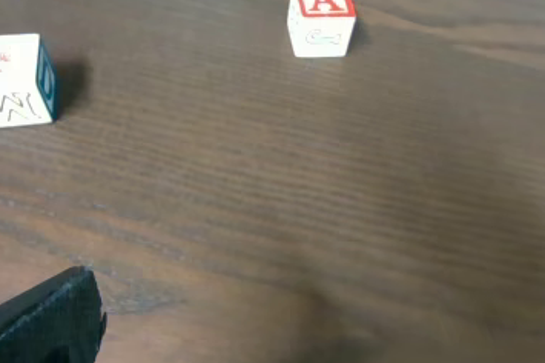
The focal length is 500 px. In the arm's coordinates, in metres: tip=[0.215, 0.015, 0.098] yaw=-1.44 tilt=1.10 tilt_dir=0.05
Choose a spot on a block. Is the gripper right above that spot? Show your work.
Block: at (3, 85)
Going straight down, the gripper lands: below the picture
Error right in the picture ≈ -0.125 m
Error up in the picture ≈ 0.104 m
Picture right, in the arm's axes = (cos(yaw), sin(yaw)) = (cos(-1.44), sin(-1.44)) = (0.130, -0.991)
Picture up, in the arm's axes = (-sin(yaw), cos(yaw)) = (0.991, 0.130)
Move = error right · picture right + error up · picture up = -0.125 · (0.130, -0.991) + 0.104 · (0.991, 0.130) = (0.087, 0.137) m
Target = tip + move = (0.215, 0.015) + (0.087, 0.137) = (0.302, 0.152) m
Length of the move = √(0.087² + 0.137²) = 0.162 m
Lined up (within 0.02 m)? 0.162 ≥ 0.02, so no
